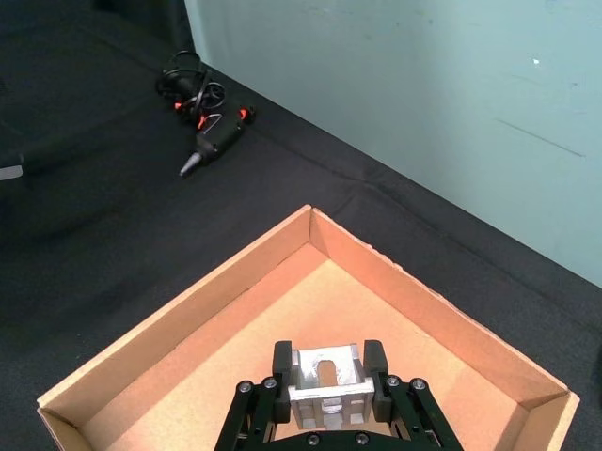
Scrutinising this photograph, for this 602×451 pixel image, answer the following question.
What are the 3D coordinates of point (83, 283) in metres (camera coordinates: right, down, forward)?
(-0.161, 0.042, 0.272)

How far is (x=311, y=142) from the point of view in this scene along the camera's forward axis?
39.5 centimetres

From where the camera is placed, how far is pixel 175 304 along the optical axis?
22.2 centimetres

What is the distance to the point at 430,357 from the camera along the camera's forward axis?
0.816ft

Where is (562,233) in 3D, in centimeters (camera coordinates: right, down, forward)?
(39.4, 1.1, 55.1)

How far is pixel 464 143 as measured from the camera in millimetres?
581

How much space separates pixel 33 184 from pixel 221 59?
67.7 cm

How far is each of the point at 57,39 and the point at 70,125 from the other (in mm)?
230

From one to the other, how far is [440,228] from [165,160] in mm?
269

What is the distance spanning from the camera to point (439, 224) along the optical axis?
0.33 metres

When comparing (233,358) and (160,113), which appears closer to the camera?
(233,358)

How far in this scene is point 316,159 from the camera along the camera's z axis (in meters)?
0.38

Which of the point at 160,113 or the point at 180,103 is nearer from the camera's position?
the point at 180,103

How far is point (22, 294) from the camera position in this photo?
263 millimetres

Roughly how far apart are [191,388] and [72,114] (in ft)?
1.13

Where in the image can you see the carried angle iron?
(324,380)

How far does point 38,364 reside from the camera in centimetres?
23.2

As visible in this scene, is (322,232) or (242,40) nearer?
(322,232)
